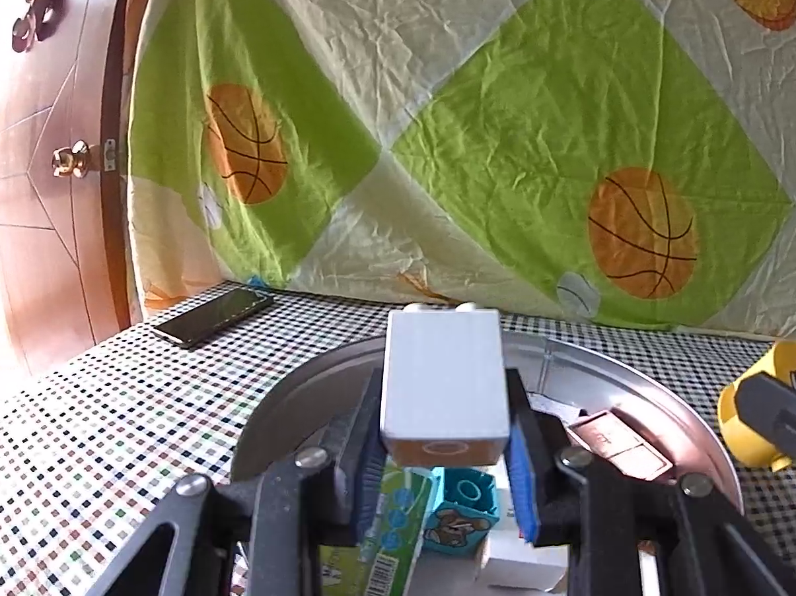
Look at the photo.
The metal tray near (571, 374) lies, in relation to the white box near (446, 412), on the right side of it in the image.
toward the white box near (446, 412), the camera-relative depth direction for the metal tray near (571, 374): closer
